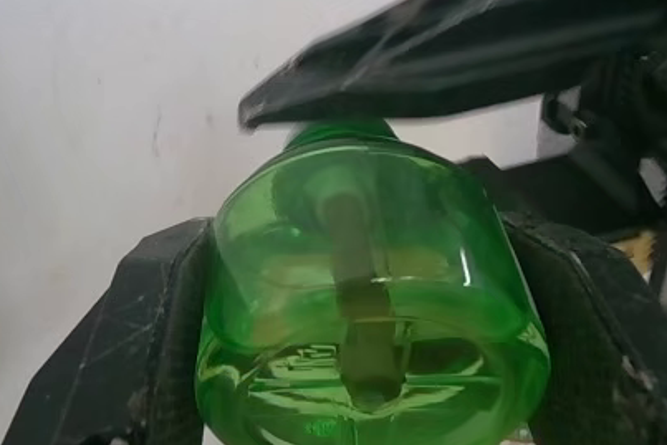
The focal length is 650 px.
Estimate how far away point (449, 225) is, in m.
0.077
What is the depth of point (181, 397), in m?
0.071
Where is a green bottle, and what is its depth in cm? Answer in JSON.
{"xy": [374, 341], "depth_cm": 7.4}
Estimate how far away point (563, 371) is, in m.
0.073
